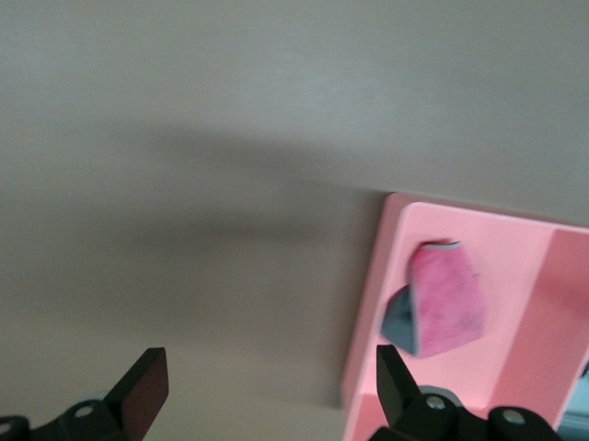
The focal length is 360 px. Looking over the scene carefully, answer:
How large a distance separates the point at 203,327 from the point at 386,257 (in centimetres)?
27.4

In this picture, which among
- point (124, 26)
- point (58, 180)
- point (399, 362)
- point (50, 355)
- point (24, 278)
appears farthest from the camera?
point (50, 355)

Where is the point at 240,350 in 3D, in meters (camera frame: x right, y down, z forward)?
(-0.079, 0.181, 0.500)

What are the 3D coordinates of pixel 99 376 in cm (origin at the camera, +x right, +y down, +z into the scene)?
(-28.8, 22.6, 51.6)

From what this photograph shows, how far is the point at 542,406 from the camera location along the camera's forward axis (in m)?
0.44

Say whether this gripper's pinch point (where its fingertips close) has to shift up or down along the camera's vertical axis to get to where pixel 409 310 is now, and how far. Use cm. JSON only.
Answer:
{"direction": "down", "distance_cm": 5.9}

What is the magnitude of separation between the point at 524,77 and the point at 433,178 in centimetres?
14.6

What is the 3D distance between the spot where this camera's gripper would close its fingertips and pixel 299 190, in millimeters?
290

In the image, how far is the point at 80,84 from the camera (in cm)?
40.6

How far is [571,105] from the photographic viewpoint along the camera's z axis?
40.5 centimetres

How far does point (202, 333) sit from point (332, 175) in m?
0.28

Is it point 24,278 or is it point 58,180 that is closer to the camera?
point 58,180

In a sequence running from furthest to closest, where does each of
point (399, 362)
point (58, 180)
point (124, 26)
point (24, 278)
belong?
1. point (24, 278)
2. point (58, 180)
3. point (124, 26)
4. point (399, 362)

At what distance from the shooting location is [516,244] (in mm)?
449

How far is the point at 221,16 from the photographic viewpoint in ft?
1.26

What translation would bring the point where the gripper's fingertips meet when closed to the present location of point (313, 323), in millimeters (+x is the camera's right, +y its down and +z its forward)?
(33, 80, 323)

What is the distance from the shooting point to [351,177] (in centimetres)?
43.1

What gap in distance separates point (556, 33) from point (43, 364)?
77.9 cm

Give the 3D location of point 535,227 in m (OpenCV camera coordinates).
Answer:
(0.299, 0.007, 0.443)

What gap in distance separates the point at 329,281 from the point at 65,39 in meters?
0.42

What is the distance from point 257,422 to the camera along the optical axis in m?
0.54

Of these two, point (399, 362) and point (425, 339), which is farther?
point (425, 339)

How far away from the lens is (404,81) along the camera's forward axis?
1.314ft

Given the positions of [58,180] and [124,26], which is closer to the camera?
[124,26]

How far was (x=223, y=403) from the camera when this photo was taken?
527mm

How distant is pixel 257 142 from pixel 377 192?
0.516 feet

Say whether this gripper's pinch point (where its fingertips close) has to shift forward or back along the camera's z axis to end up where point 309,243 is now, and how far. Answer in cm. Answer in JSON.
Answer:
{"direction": "forward", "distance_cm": 29.1}
